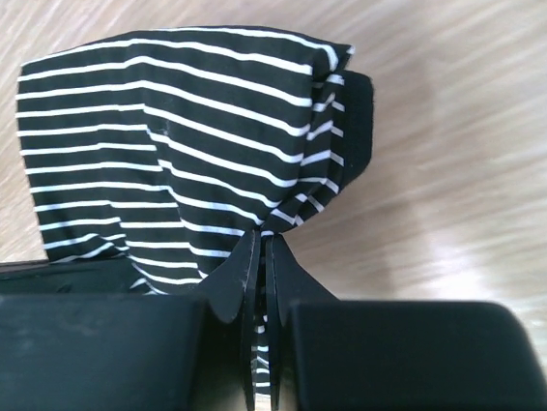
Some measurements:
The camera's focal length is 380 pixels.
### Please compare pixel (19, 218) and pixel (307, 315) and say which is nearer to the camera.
pixel (307, 315)

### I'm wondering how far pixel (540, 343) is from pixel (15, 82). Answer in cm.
54.5 cm

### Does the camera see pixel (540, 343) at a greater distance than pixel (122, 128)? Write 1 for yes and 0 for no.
1

